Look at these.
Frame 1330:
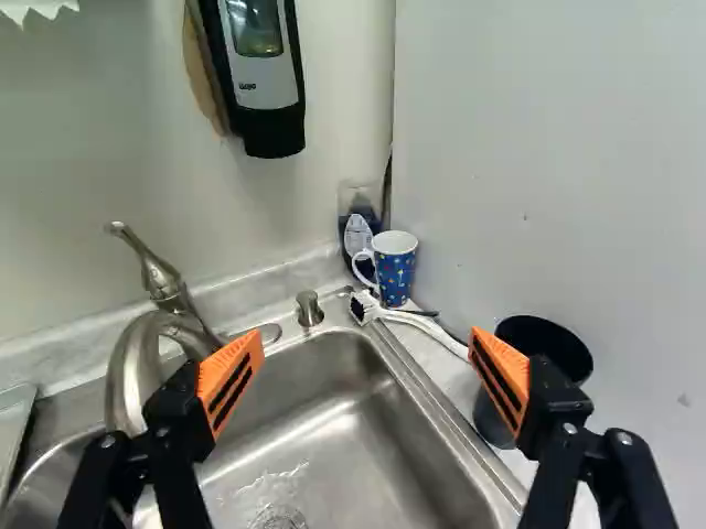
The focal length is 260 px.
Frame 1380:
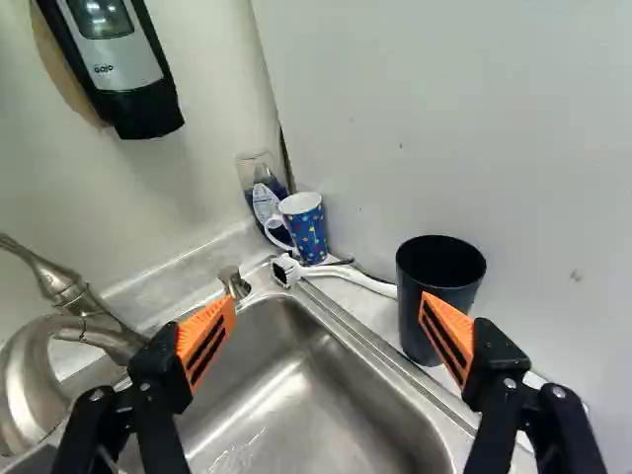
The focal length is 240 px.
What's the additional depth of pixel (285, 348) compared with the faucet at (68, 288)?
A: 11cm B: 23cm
B
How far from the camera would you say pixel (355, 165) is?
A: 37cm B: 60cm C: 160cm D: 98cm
A
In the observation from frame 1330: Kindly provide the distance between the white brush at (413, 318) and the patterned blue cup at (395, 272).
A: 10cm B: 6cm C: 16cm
A
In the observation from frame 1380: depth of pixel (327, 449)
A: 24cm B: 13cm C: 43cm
C
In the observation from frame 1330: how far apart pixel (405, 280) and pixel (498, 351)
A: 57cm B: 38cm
B
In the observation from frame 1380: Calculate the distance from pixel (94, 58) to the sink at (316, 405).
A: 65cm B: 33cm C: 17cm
A
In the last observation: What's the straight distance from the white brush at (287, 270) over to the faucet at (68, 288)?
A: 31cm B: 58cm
A
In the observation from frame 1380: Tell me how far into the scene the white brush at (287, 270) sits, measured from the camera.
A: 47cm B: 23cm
A
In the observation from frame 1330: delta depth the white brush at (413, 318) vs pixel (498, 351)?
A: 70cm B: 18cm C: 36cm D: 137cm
C
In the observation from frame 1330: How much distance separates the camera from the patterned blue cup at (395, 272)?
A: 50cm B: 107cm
A
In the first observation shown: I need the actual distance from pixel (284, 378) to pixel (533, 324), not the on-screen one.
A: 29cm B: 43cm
B
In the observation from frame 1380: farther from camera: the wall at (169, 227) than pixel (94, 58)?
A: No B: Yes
B
